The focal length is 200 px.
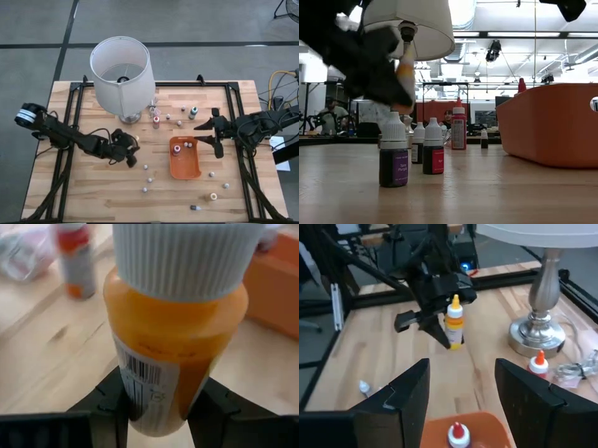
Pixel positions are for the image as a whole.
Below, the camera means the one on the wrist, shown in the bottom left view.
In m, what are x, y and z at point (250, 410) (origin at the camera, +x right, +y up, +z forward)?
(0.030, -0.023, 0.062)

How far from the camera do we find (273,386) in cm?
20.5

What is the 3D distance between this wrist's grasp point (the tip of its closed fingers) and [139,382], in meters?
0.05

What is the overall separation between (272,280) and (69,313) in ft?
0.68

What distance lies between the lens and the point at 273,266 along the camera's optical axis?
18.7 cm

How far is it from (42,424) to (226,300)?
1.64 inches

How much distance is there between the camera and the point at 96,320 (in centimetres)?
21.9

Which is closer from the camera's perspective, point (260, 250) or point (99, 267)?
point (260, 250)

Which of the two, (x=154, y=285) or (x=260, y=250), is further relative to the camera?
(x=260, y=250)

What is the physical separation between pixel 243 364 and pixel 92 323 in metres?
0.17

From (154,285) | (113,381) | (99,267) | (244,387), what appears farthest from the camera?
(99,267)

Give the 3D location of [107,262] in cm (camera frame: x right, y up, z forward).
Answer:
(-5.7, 10.0, 27.4)

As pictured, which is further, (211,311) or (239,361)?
(239,361)

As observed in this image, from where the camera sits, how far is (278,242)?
28.9cm

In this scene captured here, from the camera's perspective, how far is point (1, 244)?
0.698 ft

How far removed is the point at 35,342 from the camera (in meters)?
0.19

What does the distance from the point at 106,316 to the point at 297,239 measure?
0.28m

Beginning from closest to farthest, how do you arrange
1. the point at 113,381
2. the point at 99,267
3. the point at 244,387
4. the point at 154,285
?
the point at 154,285 → the point at 113,381 → the point at 244,387 → the point at 99,267

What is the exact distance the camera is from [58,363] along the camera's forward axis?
0.18m

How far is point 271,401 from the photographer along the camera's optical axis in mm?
195

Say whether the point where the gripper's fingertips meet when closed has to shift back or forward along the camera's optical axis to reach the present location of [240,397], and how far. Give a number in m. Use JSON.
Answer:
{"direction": "back", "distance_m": 0.039}

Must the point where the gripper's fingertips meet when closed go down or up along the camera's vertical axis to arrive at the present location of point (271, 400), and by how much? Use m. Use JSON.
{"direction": "down", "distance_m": 0.041}

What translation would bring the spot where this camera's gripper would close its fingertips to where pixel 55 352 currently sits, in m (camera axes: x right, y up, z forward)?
(-0.096, 0.004, 0.081)

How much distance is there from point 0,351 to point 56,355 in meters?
0.05

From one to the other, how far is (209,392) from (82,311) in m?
0.18

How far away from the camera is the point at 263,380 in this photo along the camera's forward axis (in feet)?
0.68

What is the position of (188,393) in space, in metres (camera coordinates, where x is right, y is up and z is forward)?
(0.012, -0.018, 0.063)
